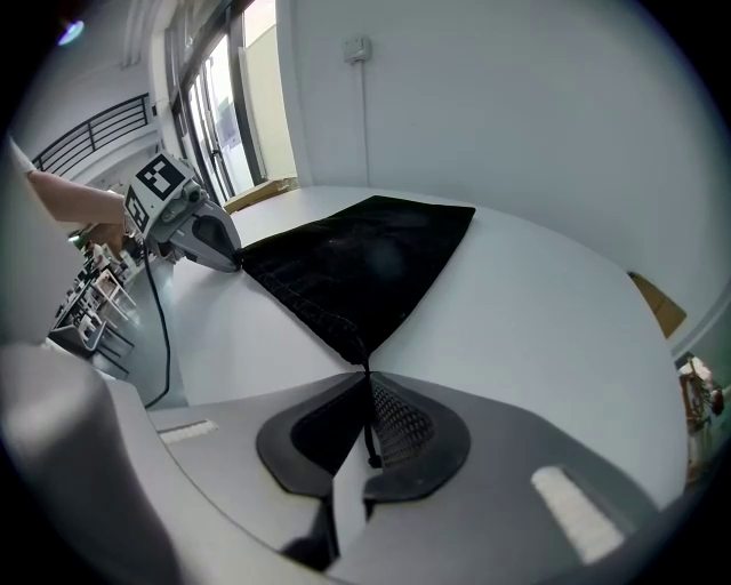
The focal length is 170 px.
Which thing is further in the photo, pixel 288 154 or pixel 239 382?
pixel 288 154

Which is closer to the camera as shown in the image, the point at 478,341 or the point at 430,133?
the point at 478,341

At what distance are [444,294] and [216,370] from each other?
228 mm

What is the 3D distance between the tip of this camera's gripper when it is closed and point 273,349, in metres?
0.075

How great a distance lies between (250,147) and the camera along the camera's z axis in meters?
1.139

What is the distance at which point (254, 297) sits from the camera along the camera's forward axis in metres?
0.179

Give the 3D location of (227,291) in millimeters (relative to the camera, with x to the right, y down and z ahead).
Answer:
(-179, 6, 190)

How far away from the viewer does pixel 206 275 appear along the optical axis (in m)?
0.228

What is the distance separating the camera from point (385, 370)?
11.6 centimetres

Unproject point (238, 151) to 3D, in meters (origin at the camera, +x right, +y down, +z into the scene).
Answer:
(-1.333, -1.427, 1.272)

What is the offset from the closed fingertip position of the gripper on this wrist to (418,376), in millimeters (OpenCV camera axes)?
(45, 10, 4)

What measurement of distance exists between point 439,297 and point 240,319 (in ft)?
0.675

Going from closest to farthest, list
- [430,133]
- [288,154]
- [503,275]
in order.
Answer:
[503,275] < [430,133] < [288,154]

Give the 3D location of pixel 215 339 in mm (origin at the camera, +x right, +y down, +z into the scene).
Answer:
(-151, 53, 137)

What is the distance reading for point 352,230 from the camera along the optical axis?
270 millimetres

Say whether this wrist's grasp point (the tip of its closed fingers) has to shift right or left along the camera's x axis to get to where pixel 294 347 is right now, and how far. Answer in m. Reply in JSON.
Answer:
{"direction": "left", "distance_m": 0.052}

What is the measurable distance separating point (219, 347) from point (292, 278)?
105 millimetres

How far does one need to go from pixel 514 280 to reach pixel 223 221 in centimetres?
41.3

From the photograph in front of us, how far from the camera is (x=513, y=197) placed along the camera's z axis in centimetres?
38.9

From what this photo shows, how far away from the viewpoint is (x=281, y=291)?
6.84 inches

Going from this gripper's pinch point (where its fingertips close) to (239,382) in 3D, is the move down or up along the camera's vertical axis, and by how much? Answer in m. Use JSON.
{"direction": "down", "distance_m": 0.022}

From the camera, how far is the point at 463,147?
15.16 inches

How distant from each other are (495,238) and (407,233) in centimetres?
16.2

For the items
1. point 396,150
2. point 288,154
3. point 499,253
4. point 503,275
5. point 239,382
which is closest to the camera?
point 239,382

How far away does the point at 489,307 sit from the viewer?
0.488ft

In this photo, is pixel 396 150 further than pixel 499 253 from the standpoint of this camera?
Yes

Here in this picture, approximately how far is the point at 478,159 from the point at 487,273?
449 millimetres
